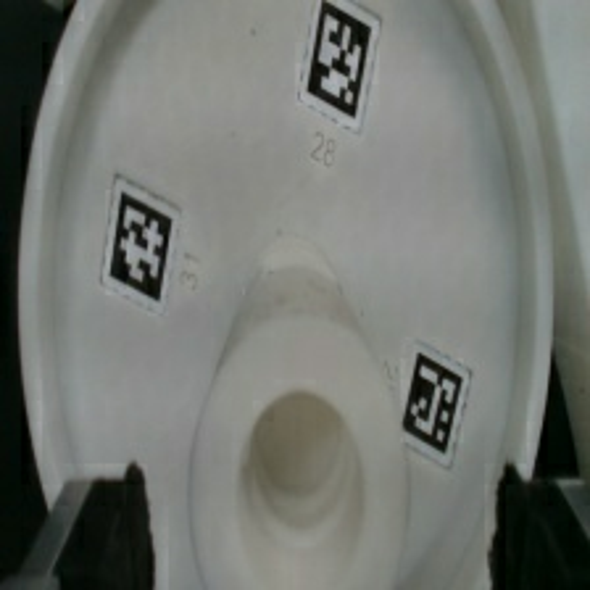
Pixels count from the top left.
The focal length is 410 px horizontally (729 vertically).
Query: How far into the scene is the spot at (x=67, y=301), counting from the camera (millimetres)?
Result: The camera is 165mm from the spot at (x=67, y=301).
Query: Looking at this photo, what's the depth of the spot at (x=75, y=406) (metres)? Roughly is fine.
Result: The depth is 0.17m.
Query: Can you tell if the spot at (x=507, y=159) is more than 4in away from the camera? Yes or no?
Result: yes
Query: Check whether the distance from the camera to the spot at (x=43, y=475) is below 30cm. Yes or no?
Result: yes
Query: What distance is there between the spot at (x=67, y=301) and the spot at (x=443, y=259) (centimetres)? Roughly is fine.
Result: The distance is about 15cm.
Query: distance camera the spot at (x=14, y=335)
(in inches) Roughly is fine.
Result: I'd estimate 7in.
